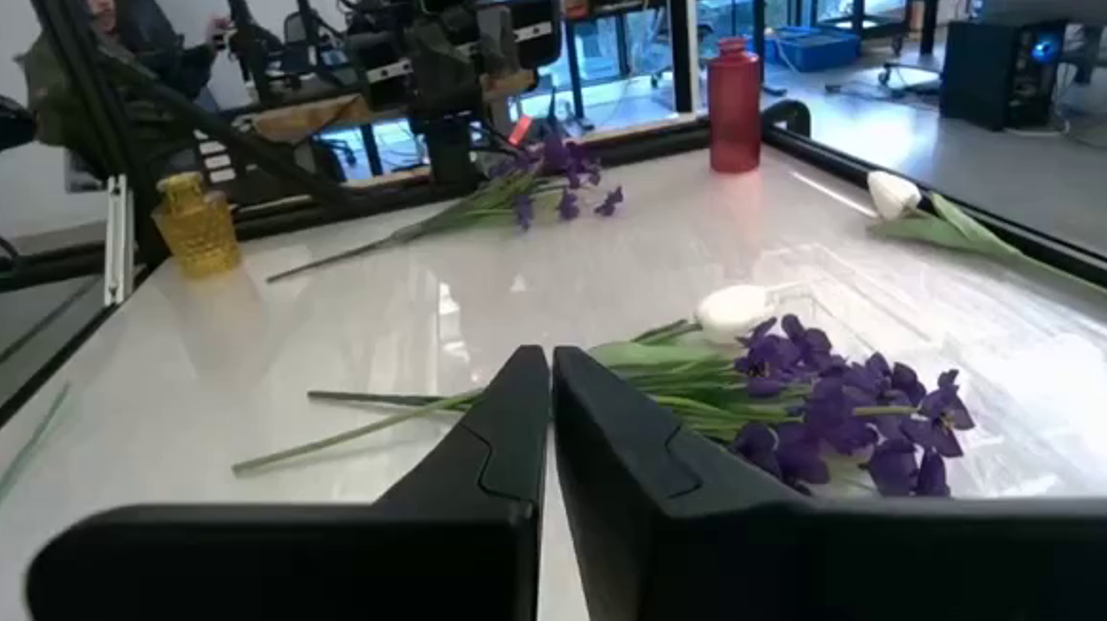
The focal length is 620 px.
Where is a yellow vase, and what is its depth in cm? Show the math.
Pixel: (193, 220)
Endpoints: (178, 174), (211, 273)
Span in the image = sqrt((211 - 178)^2 + (273 - 174)^2) = 104 px
Actual span: about 10.6 cm
Distance from the camera = focal length * actual span / span in the image = 620 * 10.6 / 104 = 63.2 cm
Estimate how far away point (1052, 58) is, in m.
2.83
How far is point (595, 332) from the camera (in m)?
0.42
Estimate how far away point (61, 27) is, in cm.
61.3
